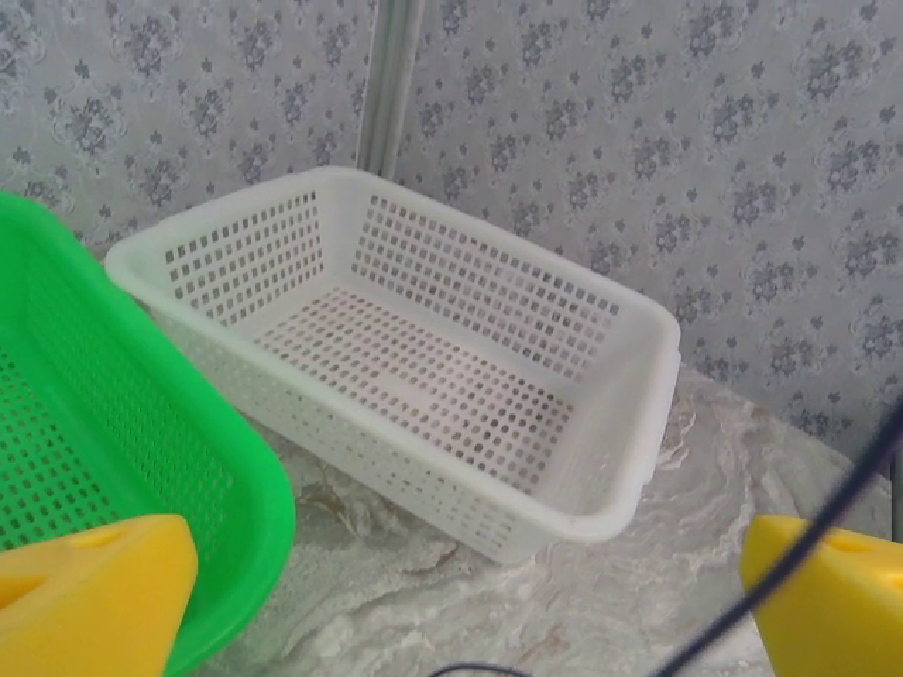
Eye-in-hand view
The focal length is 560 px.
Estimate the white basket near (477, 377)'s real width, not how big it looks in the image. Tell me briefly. Probably around 0.347 metres.
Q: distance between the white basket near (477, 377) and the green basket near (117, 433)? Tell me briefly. roughly 0.271 metres
